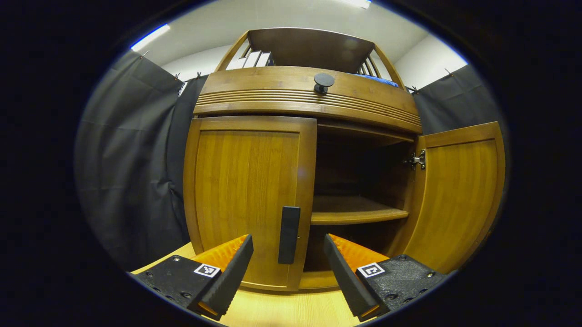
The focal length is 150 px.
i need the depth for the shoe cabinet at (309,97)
10.3 inches.
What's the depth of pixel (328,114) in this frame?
10.2 inches.
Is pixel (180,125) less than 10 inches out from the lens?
Nope.
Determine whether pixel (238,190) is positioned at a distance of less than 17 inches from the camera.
Yep.
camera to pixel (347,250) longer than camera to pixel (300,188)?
Nope.
